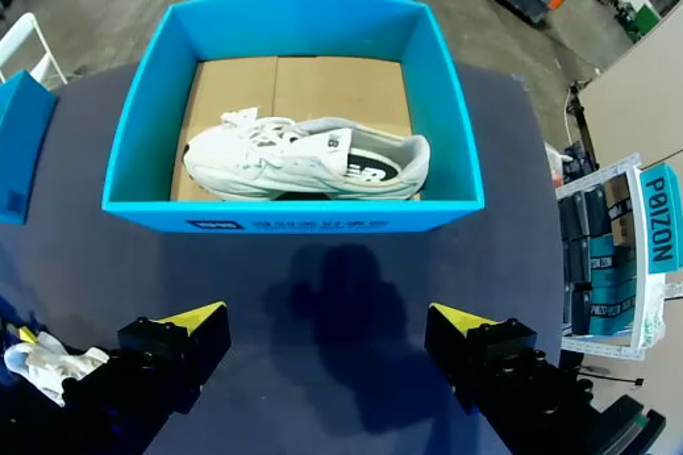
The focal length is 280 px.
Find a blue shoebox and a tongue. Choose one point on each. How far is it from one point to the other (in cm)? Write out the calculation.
Blue shoebox: pixel (279, 23), depth ≈ 33.5 cm
Tongue: pixel (329, 146), depth ≈ 26.5 cm
Gap across the image ≈ 22.3 cm
Depth gap = 33.5 − 26.5 = 7.0 cm
Straight-line distance = √(gap across the image² + depth gap²) = √(22.3² + 7.0²) = 23.4 cm
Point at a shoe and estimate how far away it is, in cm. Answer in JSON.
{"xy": [248, 159], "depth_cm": 28.0}
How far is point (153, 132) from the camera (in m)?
0.289
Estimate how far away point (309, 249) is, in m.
0.352
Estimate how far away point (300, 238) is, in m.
0.354
